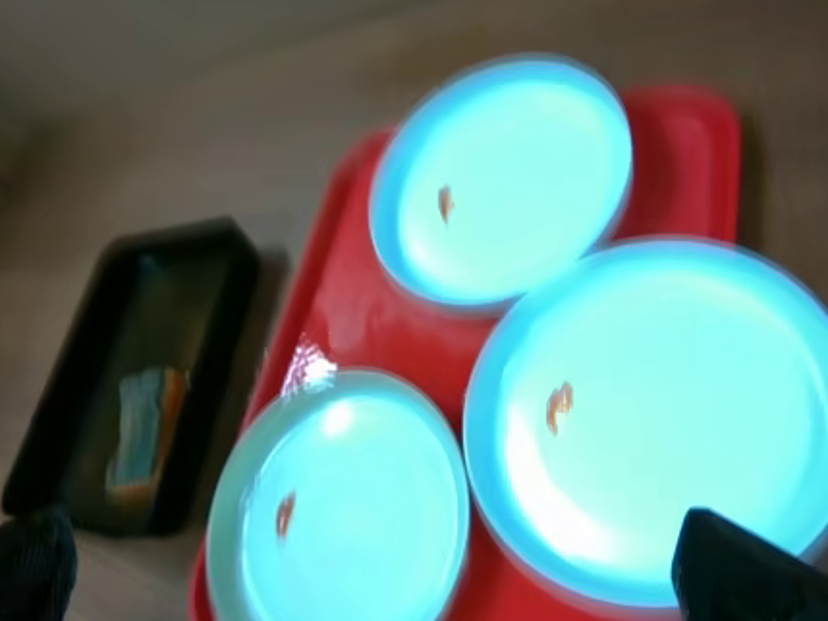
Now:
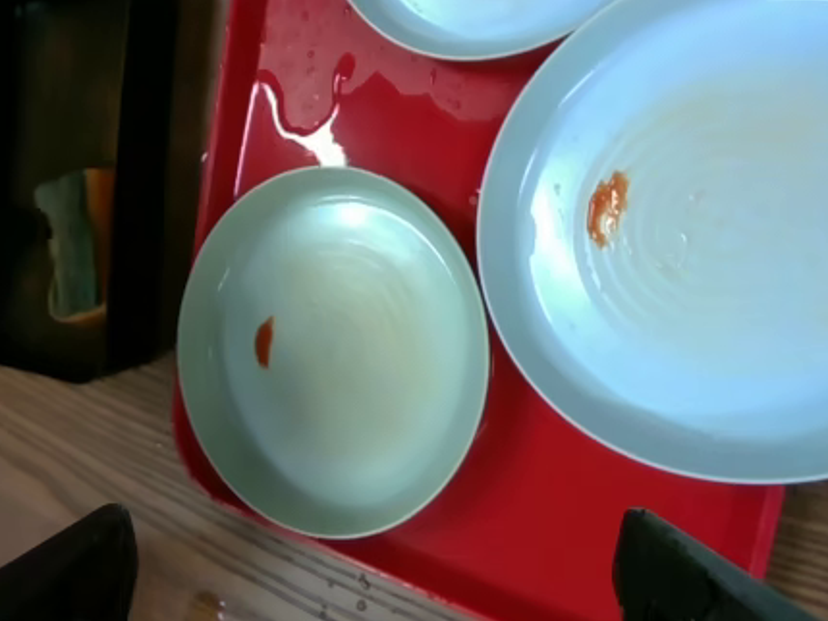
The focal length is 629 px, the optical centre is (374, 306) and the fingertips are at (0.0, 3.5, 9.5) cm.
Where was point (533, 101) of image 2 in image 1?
[508, 329]
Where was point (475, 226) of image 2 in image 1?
[462, 417]
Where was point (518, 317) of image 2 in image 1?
[492, 482]
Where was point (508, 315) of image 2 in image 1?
[485, 480]
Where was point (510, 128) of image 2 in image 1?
[490, 347]
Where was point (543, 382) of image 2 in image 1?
[508, 535]
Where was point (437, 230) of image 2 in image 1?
[436, 422]
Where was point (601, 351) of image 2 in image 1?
[553, 510]
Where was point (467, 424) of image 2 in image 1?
[448, 579]
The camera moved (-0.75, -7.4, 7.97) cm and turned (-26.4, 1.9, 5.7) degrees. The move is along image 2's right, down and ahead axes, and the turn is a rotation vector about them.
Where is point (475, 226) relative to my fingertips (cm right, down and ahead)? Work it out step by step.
In image 1: (462, 417)
Lens distortion: small
With the camera's turn undone = (462, 417) rotated by (26.4, -1.9, -5.7) degrees = (439, 113)
Disparity in y = 113 − 226 = -113 px
Pixels from centre = 113 − 306 = -193 px
Depth = (focal length × move down − pixels from centre × move ahead) ÷ disparity = (629 × (-7.4) − (-193) × 7.97) ÷ (-113) = (-4654.6 − (-1538.21)) ÷ (-113) = -3116.39 ÷ (-113) = 27.6 cm
Right of the camera = (x − centre x) × depth ÷ focal length = (475 − 374) × 27.6 ÷ 629 = 4.4 cm
Down from the camera = (y − centre y) × depth ÷ focal length = (226 − 306) × 27.6 ÷ 629 = -3.5 cm
From the fingertips = (right, down, depth) − fingertips = (4.4, -3.5, 27.6) − (0.0, 3.5, 9.5) = (4.4, -7.0, 18.1) cm
Between the fingers? no
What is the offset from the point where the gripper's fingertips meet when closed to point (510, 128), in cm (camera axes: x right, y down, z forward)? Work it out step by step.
In image 1: (490, 347)
Lens distortion: small
With the camera's turn undone = (490, 347) rotated by (26.4, -1.9, -5.7) degrees = (466, 32)
Disparity in y = 32 − 128 = -96 px
Pixels from centre = 32 − 306 = -274 px
Depth = (focal length × move down − pixels from centre × move ahead) ÷ disparity = (629 × (-7.4) − (-274) × 7.97) ÷ (-96) = (-4654.6 − (-2183.78)) ÷ (-96) = -2470.82 ÷ (-96) = 25.7 cm
Right of the camera = (x − centre x) × depth ÷ focal length = (510 − 374) × 25.7 ÷ 629 = 5.6 cm
Down from the camera = (y − centre y) × depth ÷ focal length = (128 − 306) × 25.7 ÷ 629 = -7.3 cm
From the fingertips = (right, down, depth) − fingertips = (5.6, -7.3, 25.7) − (0.0, 3.5, 9.5) = (5.6, -10.8, 16.2) cm
Between the fingers? no
